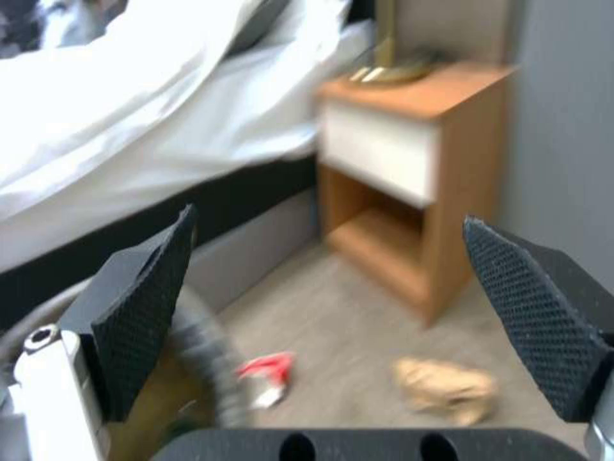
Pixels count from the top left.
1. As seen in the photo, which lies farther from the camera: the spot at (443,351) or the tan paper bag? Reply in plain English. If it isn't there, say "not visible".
Comparing the tan paper bag and the spot at (443,351), the more distant object is the spot at (443,351).
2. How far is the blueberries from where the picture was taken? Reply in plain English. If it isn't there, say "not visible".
not visible
